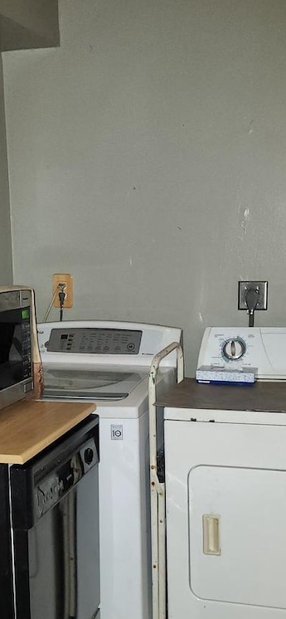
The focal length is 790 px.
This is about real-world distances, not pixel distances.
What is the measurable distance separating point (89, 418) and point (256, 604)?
0.73 meters

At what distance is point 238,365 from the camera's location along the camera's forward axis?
270cm

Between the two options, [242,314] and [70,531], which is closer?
[70,531]

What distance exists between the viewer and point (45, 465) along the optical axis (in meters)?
1.78

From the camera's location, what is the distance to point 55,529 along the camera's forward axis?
190 cm

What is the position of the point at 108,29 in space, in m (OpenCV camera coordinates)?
(-0.13, -1.04, 3.10)

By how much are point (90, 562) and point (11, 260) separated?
1.47m

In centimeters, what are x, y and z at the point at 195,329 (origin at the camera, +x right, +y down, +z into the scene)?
(20, 8, 305)

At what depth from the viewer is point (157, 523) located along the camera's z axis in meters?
2.35

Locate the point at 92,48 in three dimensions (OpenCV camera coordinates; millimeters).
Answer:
(-193, -982, 3121)

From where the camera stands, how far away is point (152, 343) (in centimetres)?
285

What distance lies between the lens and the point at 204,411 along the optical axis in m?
2.21

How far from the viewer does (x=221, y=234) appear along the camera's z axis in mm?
2992

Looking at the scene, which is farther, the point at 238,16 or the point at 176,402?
the point at 238,16

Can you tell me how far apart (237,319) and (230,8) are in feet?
3.63

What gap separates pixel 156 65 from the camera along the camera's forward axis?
3049 millimetres

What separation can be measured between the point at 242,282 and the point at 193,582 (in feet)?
3.82

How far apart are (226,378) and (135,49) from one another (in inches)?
51.9

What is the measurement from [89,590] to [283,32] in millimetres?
2012

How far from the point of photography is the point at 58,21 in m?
3.15
